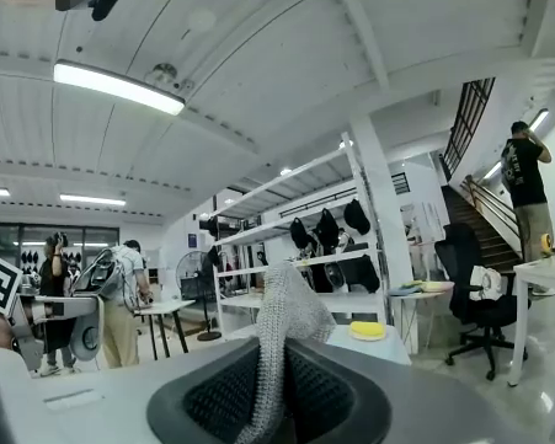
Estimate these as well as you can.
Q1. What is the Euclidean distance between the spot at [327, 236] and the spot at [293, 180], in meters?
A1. 0.77 metres

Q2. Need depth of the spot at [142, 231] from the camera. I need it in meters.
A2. 4.21 metres

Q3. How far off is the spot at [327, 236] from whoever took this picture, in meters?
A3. 1.40 metres

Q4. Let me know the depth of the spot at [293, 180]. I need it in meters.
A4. 1.90 metres

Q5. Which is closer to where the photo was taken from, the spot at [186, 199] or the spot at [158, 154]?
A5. the spot at [158, 154]

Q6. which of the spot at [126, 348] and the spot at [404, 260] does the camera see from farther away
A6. the spot at [404, 260]

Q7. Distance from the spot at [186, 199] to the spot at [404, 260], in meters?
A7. 3.95 metres

